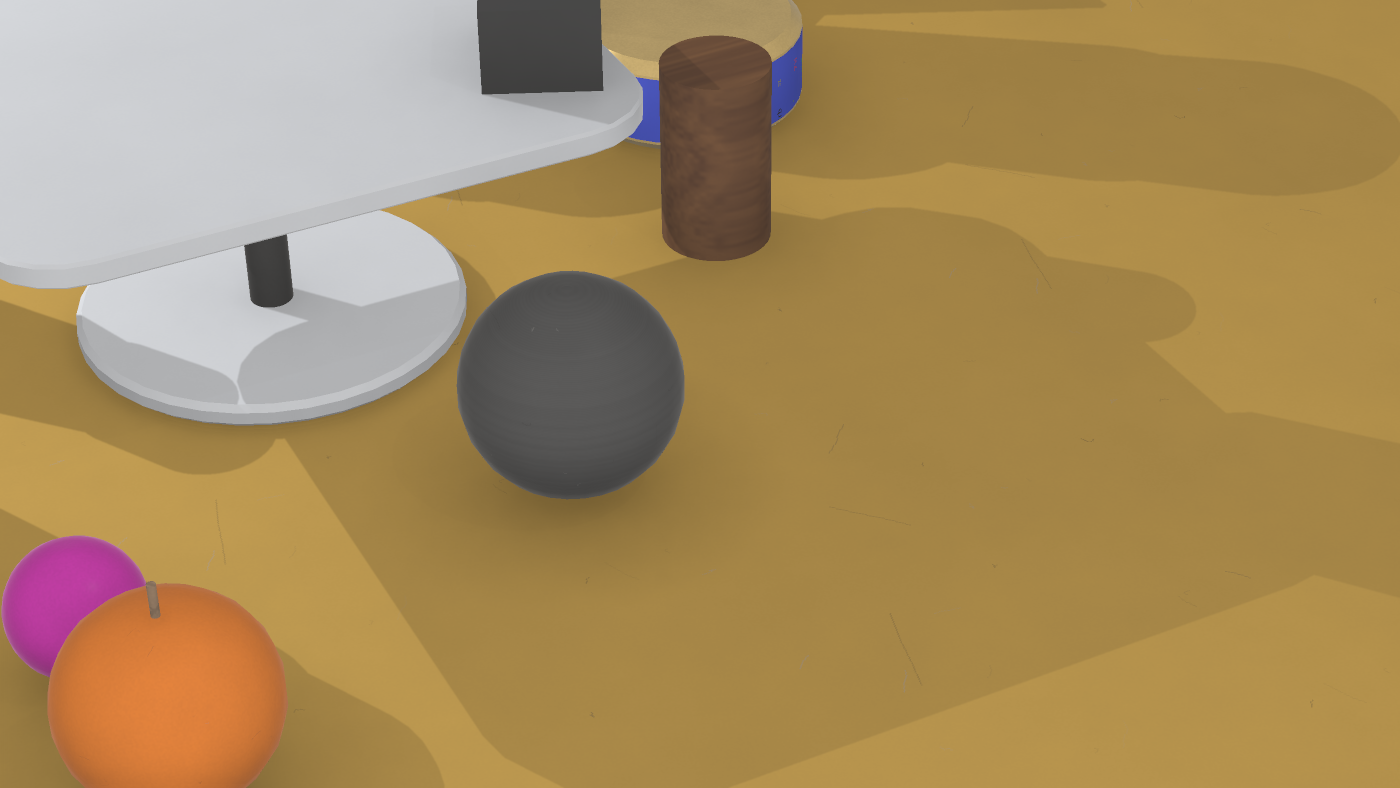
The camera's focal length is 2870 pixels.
Need depth of the cylinder at (715, 147) from the camera.
Answer:
0.935 m.
Compute the depth of the block at (540, 46) in camera coordinates.
Answer:
0.854 m.
What's the 3D distance the block at (540, 46) to point (525, 186)?
Answer:
0.151 m.
what depth is point (709, 741) at
Answer:
0.766 m.
